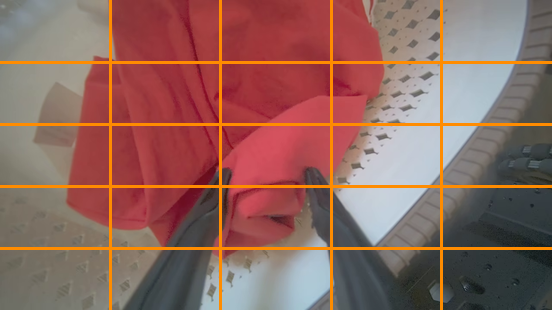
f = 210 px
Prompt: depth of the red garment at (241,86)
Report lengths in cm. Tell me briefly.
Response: 13 centimeters from the camera.

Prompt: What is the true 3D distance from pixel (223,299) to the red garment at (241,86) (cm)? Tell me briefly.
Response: Just about 13 centimeters.

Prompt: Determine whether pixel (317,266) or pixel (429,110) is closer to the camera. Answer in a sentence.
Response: Pixel (317,266) is nearer.

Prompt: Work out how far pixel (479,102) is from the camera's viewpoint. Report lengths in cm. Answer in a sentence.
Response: I'd estimate 11 centimeters.

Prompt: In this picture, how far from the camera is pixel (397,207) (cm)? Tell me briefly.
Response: 11 centimeters, roughly.

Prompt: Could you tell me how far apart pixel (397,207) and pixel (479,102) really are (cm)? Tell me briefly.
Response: Around 8 centimeters.

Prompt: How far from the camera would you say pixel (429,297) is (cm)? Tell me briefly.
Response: About 26 centimeters.

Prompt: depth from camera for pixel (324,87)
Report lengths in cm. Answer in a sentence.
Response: Its depth is about 14 centimeters.

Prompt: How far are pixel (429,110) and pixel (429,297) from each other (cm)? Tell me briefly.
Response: About 27 centimeters apart.

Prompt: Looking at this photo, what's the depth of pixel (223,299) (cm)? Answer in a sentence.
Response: It's roughly 12 centimeters from the lens.

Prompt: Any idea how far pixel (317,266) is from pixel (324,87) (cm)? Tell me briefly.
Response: approx 11 centimeters

